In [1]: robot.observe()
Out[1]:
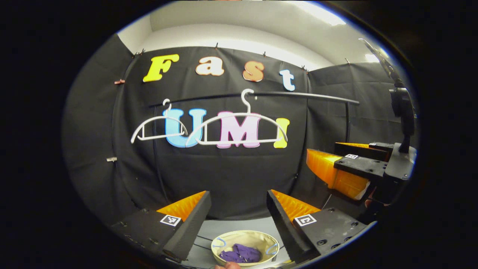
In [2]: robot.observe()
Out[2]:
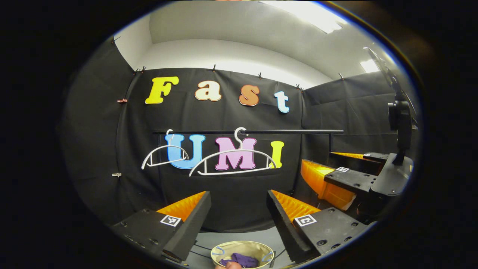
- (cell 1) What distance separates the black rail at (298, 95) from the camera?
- 0.315 m
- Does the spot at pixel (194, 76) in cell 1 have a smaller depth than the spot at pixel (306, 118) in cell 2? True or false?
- True
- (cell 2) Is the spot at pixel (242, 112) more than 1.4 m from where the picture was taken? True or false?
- False
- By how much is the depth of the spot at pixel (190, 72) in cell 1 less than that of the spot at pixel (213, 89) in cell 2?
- 0.209 m
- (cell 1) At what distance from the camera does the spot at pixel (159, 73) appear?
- 0.671 m
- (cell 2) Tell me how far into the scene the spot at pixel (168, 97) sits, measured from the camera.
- 0.831 m
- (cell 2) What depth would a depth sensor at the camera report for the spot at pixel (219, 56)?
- 1.159 m
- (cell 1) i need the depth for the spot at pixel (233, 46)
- 0.884 m
